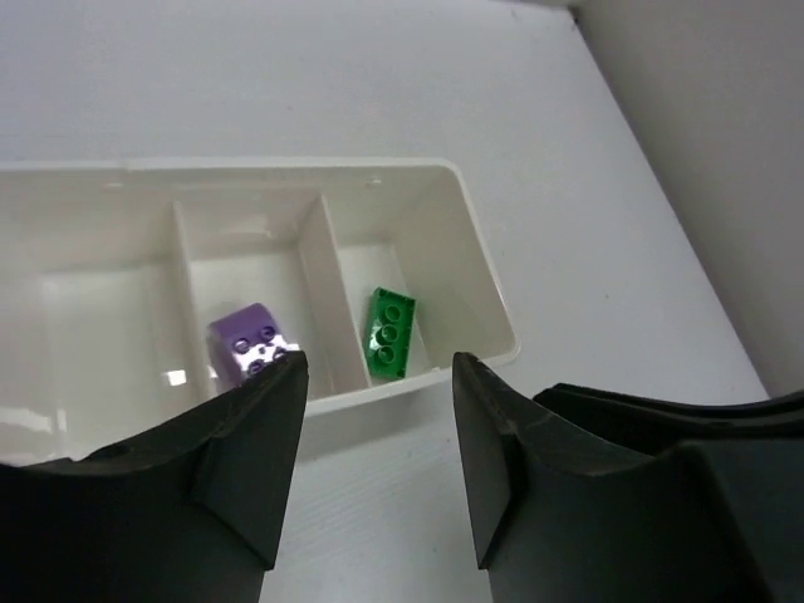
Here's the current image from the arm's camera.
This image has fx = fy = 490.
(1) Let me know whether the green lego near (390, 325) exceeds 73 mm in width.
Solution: no
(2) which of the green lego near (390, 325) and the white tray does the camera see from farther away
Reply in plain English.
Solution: Of the green lego near (390, 325) and the white tray, the one with the larger depth is the green lego.
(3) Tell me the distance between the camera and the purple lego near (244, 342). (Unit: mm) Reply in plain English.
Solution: The range from the camera to the purple lego near (244, 342) is 281 mm.
